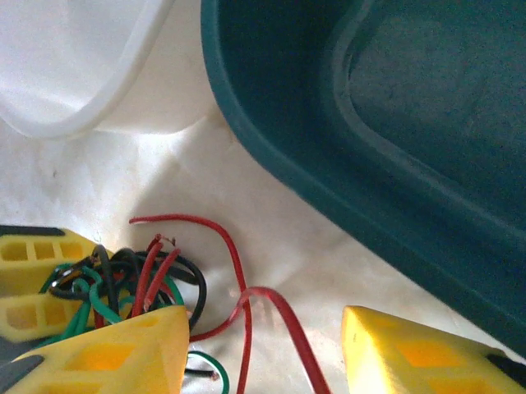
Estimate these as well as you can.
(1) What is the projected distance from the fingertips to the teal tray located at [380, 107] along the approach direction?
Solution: 5.7cm.
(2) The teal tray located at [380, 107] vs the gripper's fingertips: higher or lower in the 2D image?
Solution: Higher.
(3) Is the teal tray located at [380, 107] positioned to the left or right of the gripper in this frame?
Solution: Right.
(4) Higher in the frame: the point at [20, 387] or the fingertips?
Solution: The fingertips.
